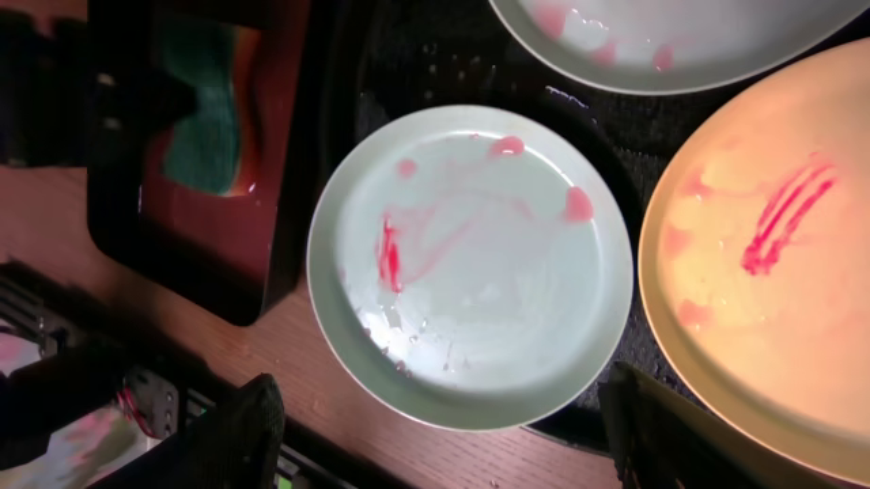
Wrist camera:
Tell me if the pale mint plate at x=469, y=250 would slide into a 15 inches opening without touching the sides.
Yes
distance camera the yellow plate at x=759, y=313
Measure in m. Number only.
0.219
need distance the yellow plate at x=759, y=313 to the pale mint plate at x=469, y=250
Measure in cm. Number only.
15.2
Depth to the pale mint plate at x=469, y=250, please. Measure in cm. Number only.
26.6
